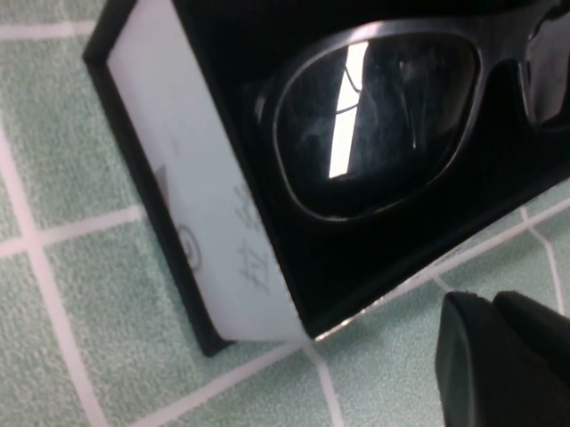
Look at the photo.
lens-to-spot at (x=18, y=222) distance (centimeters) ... 9.5
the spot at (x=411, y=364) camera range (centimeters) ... 13.2
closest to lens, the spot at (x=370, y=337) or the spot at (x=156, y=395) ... spot at (x=156, y=395)
